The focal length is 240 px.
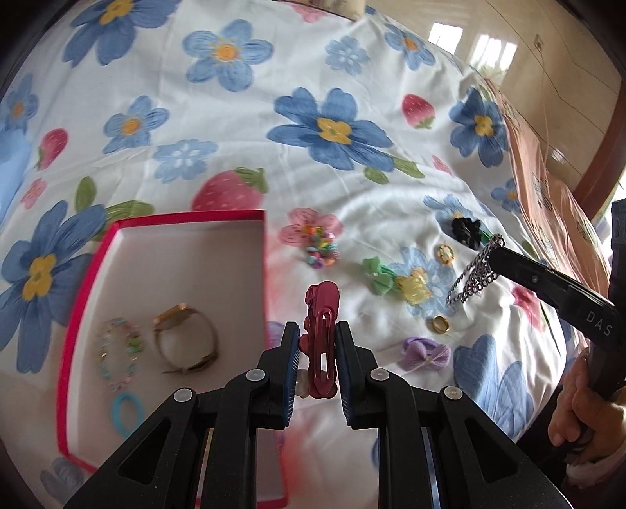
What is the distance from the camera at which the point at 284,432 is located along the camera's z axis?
15.5 cm

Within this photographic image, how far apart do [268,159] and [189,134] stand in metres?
0.17

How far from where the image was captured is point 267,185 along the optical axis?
333 mm

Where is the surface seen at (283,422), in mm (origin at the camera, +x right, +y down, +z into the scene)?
(-11, 51, 68)

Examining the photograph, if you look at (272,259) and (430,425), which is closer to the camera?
(430,425)

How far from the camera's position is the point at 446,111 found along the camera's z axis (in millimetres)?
531

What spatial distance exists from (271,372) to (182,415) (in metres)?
0.04

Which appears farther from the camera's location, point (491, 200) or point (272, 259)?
point (491, 200)

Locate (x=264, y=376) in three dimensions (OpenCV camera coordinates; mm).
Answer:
(-19, 39, 80)

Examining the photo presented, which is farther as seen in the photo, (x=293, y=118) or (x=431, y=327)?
(x=293, y=118)

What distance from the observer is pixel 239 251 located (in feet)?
0.85

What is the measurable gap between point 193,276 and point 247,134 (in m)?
0.31

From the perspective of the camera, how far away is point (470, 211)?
0.43 meters

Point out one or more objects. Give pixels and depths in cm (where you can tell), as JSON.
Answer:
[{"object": "gold watch", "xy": [184, 336], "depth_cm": 19.0}, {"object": "blue hair band", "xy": [125, 411]}, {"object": "dark pink hair clip", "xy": [321, 309], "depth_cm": 12.2}, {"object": "pastel bead bracelet", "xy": [117, 352]}, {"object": "purple bow", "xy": [426, 352], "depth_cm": 20.3}, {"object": "green bow", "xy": [377, 274], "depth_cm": 26.3}]

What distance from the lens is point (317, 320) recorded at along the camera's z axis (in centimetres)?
11.9

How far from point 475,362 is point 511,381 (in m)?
0.09

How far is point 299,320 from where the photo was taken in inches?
8.87

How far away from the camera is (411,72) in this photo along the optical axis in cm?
45.3
